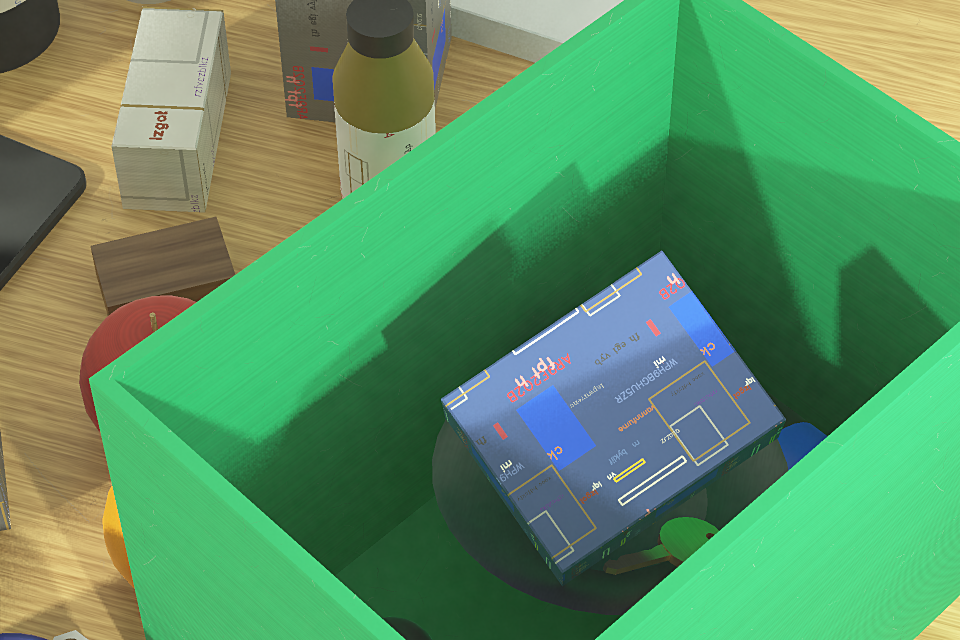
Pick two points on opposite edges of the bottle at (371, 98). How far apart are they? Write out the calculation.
Actual span ≈ 4.5 cm
Edges: (334, 100), (433, 95)
Span in pixels = √((433 - 334)² + (100 - 95)²) = 99 px
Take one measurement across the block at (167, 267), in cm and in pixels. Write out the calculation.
Actual span ≈ 6.1 cm
Edges: (99, 284), (228, 253)
Span in pixels = √((228 - 99)² + (284 - 253)²) = 133 px
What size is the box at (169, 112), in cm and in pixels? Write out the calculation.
Actual span ≈ 10.5 cm
Edges: (152, 209), (189, 9)
Span in pixels = √((189 - 152)² + (209 - 9)²) = 203 px
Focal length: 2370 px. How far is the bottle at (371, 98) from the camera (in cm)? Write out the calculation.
Depth = focal length · actual span / span in pixels = 2370 · 4.5 / 99 = 107.7 cm
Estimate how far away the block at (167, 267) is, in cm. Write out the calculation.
Depth = focal length · actual span / span in pixels = 2370 · 6.1 / 133 = 108.7 cm
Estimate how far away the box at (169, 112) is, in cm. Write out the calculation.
Depth = focal length · actual span / span in pixels = 2370 · 10.5 / 203 = 122.6 cm
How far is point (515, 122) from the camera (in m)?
0.91
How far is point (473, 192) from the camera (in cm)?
91.8
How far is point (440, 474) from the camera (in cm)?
92.1
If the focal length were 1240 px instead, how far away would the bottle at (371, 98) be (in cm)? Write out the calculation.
Depth = focal length · actual span / span in pixels = 1240 · 4.5 / 99 = 56.4 cm
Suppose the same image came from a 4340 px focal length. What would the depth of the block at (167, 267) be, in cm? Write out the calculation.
Depth = focal length · actual span / span in pixels = 4340 · 6.1 / 133 = 199.1 cm
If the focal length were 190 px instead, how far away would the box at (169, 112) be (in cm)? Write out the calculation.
Depth = focal length · actual span / span in pixels = 190 · 10.5 / 203 = 9.8 cm
